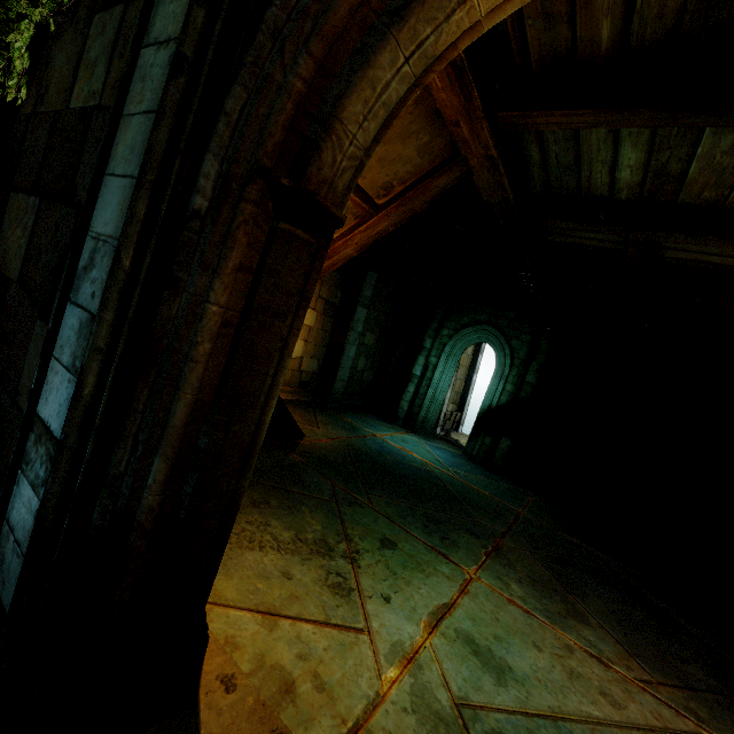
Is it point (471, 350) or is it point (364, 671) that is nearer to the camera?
point (364, 671)

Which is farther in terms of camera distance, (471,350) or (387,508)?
(471,350)

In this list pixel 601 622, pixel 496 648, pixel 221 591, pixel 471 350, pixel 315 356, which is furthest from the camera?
pixel 471 350

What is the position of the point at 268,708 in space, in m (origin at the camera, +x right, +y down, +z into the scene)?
(-0.51, 1.79, 1.92)

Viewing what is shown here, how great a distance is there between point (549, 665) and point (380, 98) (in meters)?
5.29

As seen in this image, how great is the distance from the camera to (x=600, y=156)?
3.59 meters

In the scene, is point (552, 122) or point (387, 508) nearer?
point (552, 122)

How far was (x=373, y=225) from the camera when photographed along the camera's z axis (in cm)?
420

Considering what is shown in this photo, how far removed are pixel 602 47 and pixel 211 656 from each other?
4633 millimetres

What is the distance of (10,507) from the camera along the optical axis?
6.63ft

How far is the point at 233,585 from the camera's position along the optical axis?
11.4ft

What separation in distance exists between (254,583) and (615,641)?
4.73 meters

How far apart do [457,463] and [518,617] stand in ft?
20.9

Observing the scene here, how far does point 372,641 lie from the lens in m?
3.40

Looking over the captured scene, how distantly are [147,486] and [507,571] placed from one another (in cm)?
564

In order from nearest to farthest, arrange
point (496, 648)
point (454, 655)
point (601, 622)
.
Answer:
point (454, 655) < point (496, 648) < point (601, 622)

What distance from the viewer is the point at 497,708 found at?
3.17 meters

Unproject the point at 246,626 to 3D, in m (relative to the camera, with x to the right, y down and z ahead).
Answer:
(-1.02, 2.18, 3.09)

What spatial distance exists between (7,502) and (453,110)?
161 inches

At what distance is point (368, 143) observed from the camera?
1.75 metres

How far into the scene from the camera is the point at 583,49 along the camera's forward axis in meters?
2.62

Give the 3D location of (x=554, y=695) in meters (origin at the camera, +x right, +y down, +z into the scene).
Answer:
(1.81, 3.17, 3.54)

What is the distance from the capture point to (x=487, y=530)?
6.87m
